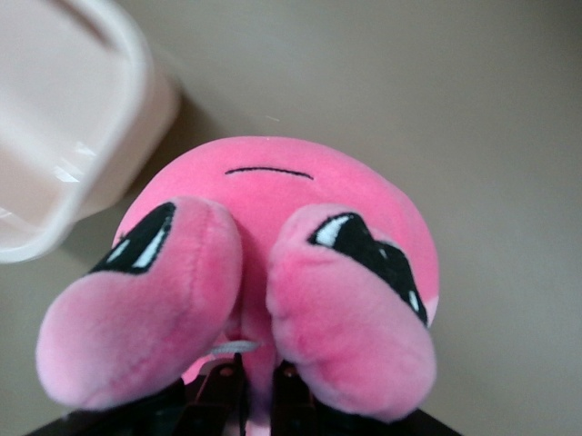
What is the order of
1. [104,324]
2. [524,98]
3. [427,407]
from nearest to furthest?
[104,324]
[524,98]
[427,407]

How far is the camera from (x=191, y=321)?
81 mm

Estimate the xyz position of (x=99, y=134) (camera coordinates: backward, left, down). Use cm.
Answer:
(-40.8, 22.6, -9.9)

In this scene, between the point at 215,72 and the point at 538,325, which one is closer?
the point at 215,72

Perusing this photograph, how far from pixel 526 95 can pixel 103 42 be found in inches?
18.44

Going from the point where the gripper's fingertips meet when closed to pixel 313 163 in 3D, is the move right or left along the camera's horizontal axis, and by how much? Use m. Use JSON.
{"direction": "right", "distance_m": 0.019}

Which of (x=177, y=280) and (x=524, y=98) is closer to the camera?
(x=177, y=280)

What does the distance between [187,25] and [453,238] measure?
0.386 metres

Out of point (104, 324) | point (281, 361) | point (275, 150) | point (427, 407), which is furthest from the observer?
point (427, 407)

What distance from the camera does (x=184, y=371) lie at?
8.5 cm

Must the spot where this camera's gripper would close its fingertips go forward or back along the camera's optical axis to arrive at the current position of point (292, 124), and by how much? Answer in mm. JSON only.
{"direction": "forward", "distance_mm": 235}

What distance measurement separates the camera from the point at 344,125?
0.395m

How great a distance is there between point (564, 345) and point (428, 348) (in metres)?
0.474

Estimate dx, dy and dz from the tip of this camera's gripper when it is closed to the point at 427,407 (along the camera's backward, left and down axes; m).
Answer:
(-0.293, -0.187, 0.187)

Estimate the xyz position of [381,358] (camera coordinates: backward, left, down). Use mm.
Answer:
(-78, -20, 31)

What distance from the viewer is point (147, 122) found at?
0.326 meters

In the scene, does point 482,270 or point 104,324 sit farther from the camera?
point 482,270

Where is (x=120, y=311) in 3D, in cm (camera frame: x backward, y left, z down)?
(-7.7, 3.8, 2.0)

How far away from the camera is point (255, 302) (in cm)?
11.4

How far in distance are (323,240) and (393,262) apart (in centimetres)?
2.0

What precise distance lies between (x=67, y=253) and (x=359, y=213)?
46.0 cm

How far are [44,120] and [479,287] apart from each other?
554mm

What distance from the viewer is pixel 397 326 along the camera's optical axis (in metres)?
0.081

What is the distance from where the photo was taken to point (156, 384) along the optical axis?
0.080m

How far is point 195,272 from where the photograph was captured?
85mm

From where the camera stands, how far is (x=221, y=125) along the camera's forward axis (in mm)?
404

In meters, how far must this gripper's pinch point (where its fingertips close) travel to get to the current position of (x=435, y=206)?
0.308
